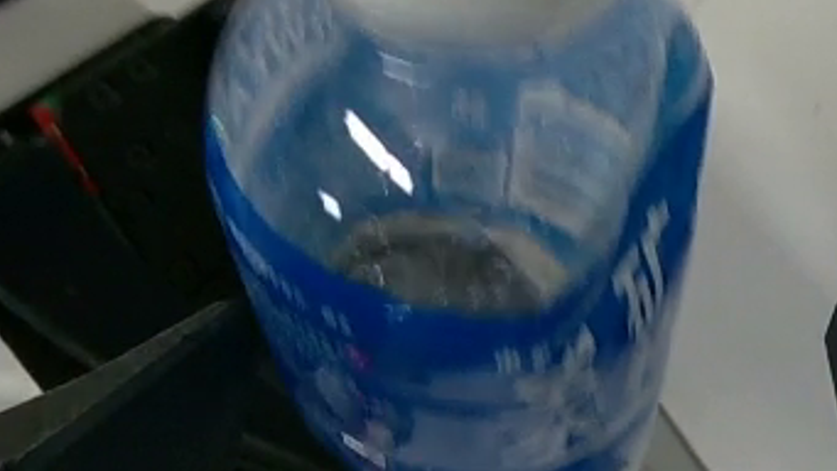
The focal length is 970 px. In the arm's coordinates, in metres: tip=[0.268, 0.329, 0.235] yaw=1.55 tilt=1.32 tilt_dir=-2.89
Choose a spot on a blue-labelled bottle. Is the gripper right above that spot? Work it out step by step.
Blue-labelled bottle: pixel (516, 302)
Spot straight below the gripper: (539, 324)
Gap right in the picture ≈ 0.010 m (measured parallel to the ground, though from here the point appears left of the landing spot)
Gap up in the picture ≈ 0.000 m
Picture right, in the arm's axes = (cos(yaw), sin(yaw)) = (cos(1.55), sin(1.55)) = (0.021, 1.000)
Picture up, in the arm's axes = (-sin(yaw), cos(yaw)) = (-1.000, 0.021)
Move = gap right × picture right + gap up × picture up = 0.010 × (0.021, 1.000) + 0.000 × (-1.000, 0.021) = (0.000, 0.010) m
Goal = tip + move = (0.268, 0.329) + (0.000, 0.010) = (0.268, 0.339) m
Distance to move = √(0.000² + 0.010²) = 0.010 m
Lined up (within 0.02 m)? 0.010 < 0.02, so yes
